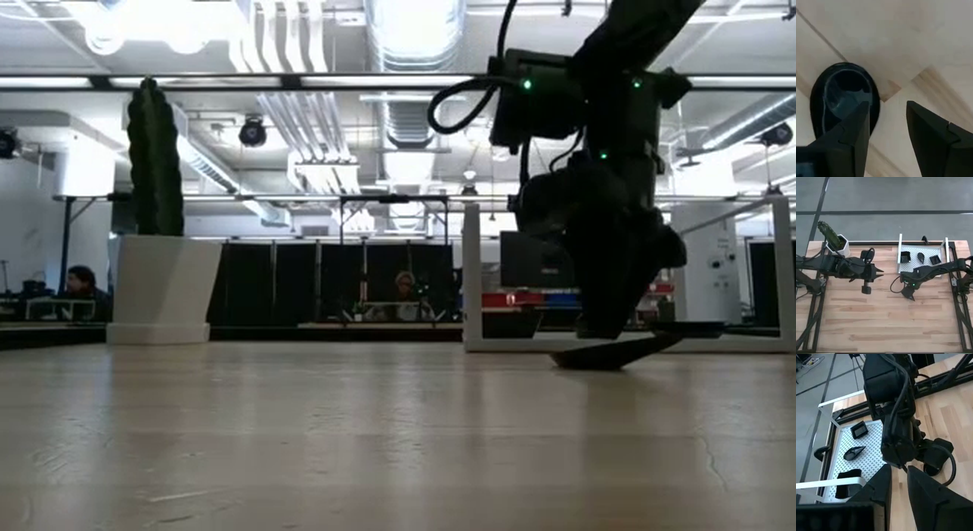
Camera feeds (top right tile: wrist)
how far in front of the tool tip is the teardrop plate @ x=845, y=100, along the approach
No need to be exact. 2 centimeters.
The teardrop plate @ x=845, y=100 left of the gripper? Yes.
